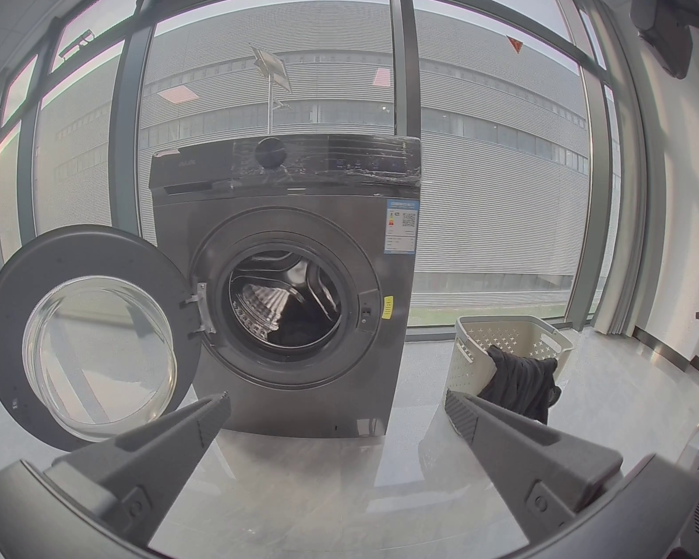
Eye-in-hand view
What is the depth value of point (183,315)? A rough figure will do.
42 centimeters.
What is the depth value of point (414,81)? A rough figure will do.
78 centimeters.
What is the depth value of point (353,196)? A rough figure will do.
43 centimeters.
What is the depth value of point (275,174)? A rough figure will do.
40 centimeters.
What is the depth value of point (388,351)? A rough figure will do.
54 centimeters.
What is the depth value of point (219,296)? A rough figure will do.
48 centimeters.
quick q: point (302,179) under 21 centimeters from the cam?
No.
